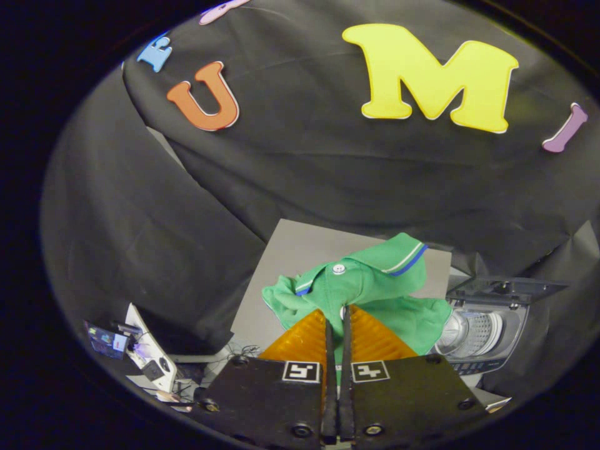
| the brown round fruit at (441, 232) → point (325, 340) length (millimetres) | No brown round fruit in this image |
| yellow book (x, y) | No yellow book visible |
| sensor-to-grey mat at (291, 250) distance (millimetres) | 399 |
